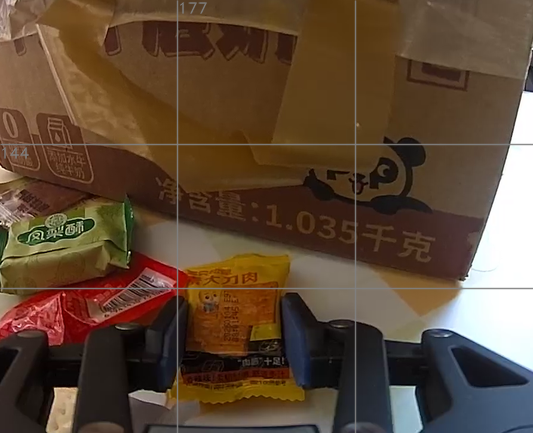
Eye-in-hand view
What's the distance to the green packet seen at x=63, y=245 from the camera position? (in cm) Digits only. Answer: 18.5
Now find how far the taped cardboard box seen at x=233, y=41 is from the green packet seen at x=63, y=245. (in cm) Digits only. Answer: 11.5
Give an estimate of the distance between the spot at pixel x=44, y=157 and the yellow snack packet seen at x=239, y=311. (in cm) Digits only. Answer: 16.8
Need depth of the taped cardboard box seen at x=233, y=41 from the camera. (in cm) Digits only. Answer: 15.1
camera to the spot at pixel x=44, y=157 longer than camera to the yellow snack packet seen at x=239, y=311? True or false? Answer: True.
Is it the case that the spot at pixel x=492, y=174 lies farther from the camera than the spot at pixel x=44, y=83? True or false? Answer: False.
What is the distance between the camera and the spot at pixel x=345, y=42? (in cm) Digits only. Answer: 11.7
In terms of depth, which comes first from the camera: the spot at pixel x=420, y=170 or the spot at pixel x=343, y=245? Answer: spot at pixel x=420, y=170
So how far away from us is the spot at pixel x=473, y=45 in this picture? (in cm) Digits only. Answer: 12.2
